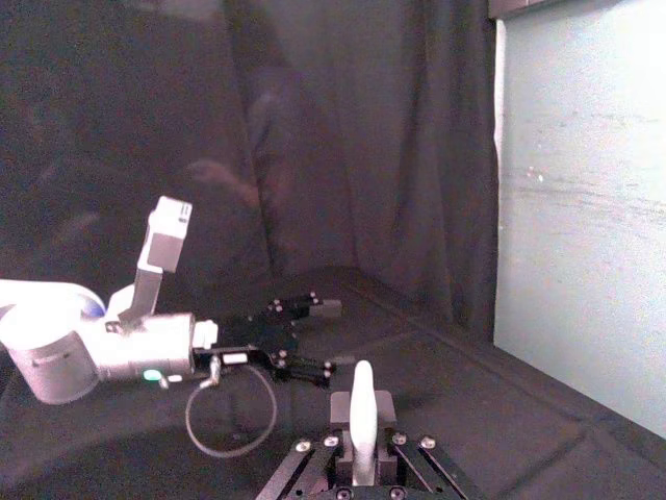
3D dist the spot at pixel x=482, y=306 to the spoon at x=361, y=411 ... 33.7 inches
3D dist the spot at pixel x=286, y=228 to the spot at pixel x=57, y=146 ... 15.9 inches
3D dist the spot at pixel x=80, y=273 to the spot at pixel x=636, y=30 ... 37.6 inches
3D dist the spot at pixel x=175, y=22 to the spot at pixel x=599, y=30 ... 25.8 inches
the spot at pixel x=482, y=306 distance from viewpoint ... 36.2 inches
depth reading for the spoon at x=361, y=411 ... 5.2 inches
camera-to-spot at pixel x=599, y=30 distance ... 24.2 inches
